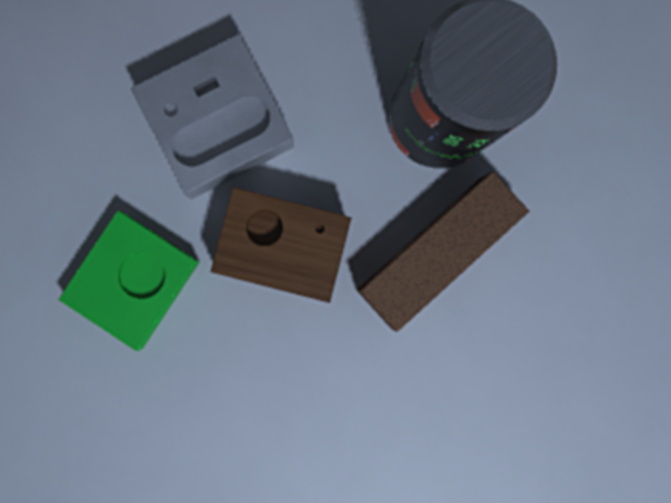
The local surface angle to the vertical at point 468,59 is 90 degrees.
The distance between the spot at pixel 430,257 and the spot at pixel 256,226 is 0.106 metres.
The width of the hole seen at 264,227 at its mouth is 0.022 metres.
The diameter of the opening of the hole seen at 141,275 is 0.029 metres.
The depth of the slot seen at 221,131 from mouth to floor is 0.011 metres.
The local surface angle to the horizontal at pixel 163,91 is 0 degrees.
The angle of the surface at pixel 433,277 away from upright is 90 degrees.
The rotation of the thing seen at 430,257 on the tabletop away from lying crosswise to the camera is 42 degrees.
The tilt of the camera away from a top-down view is 4 degrees.
